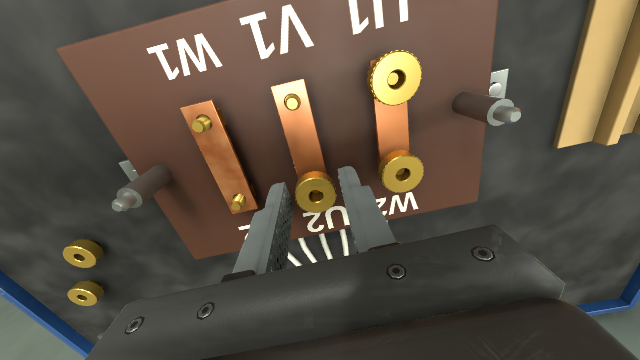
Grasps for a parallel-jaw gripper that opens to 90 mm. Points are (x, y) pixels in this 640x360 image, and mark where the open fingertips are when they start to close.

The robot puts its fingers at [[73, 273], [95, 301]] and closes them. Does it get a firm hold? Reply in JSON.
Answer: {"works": true}

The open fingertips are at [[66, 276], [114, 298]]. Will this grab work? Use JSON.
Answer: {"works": true}

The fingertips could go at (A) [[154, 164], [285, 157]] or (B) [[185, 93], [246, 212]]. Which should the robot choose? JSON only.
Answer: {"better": "B", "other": "blocked"}

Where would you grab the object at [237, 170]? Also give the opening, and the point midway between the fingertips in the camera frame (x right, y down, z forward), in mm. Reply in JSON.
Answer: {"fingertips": [[197, 166], [257, 151]], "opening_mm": 43, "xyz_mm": [-64, -14, 157]}

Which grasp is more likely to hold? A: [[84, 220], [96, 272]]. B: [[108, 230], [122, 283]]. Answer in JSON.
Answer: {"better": "A", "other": "slips"}

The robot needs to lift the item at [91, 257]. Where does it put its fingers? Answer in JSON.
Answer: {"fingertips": [[63, 232], [114, 262]]}

